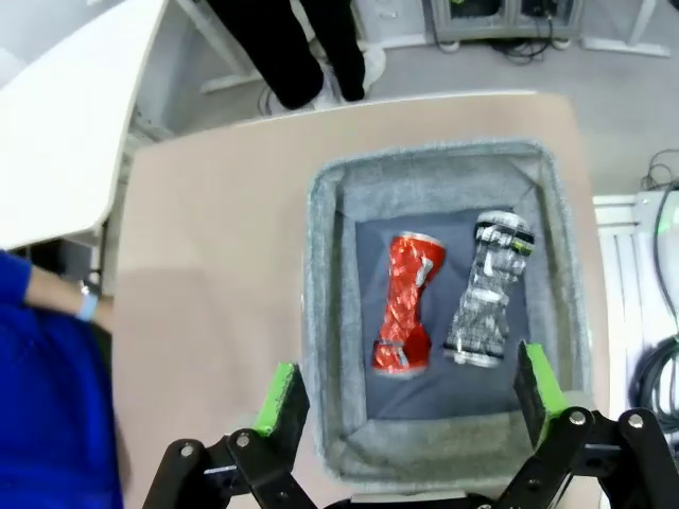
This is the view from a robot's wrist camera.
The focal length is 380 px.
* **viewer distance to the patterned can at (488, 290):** 309 millimeters
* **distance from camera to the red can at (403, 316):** 323 millimeters
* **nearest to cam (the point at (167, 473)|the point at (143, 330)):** The point at (167, 473)
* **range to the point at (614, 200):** 461 millimeters
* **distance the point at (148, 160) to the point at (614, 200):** 691 millimeters
